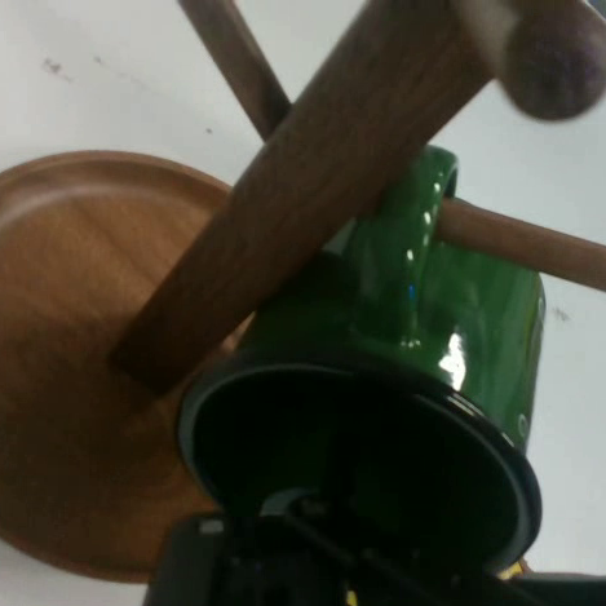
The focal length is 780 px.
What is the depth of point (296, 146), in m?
0.155
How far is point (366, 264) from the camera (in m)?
0.166
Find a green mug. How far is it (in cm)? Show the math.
Location: (375, 390)
Opposite edges: (290, 282), (534, 536)
Size in pixels = √((534 − 290)² + (536 − 282)²) = 352 px
Real size ≈ 8.3 cm
Distance from the camera = focal length × real size ÷ size in pixels = 780 × 8.3 ÷ 352 = 18.4 cm
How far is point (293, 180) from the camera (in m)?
0.162
